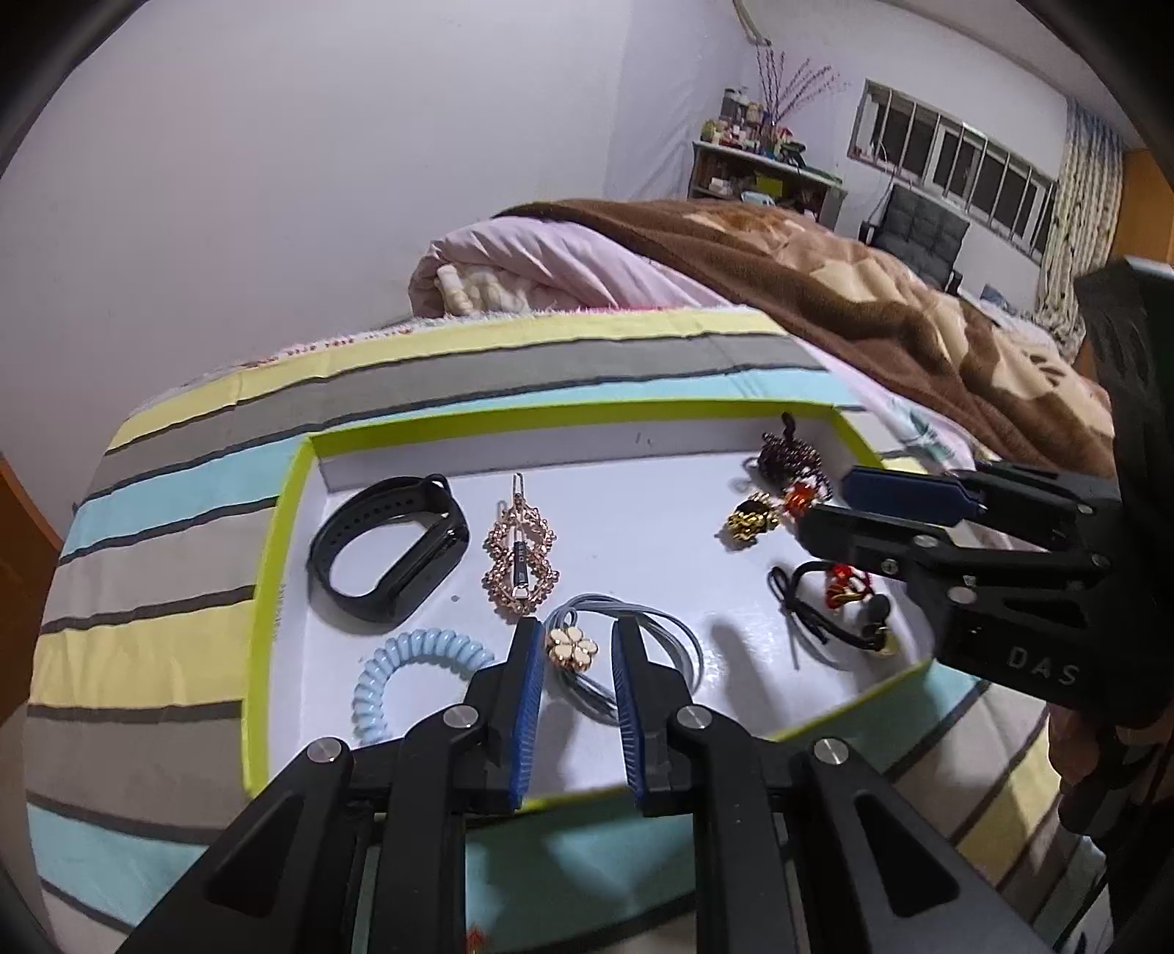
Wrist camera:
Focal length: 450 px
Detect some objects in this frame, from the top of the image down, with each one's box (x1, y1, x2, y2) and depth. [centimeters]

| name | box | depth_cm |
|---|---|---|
| pink quilt | [409, 216, 730, 318] | 50.4 |
| dark beaded hair tie | [757, 412, 831, 497] | 21.5 |
| gold hair tie | [483, 473, 559, 617] | 16.7 |
| black fitness band | [307, 474, 470, 627] | 15.3 |
| gold hair tie | [726, 492, 779, 544] | 19.2 |
| light blue coil hair tie | [352, 629, 495, 746] | 14.4 |

